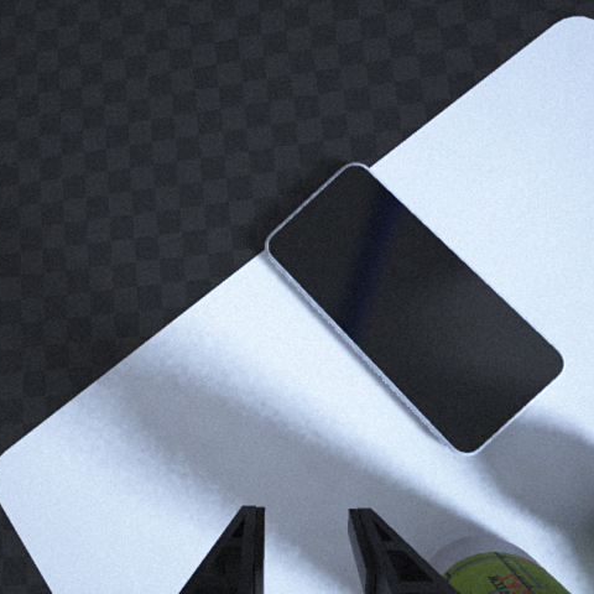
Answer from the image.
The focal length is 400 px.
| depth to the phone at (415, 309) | 19.9 cm |
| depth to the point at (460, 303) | 19.7 cm |
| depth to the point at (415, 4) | 22.6 cm |
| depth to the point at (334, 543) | 19.9 cm |
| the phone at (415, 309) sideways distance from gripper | right: 6.3 cm |
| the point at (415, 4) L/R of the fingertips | right |
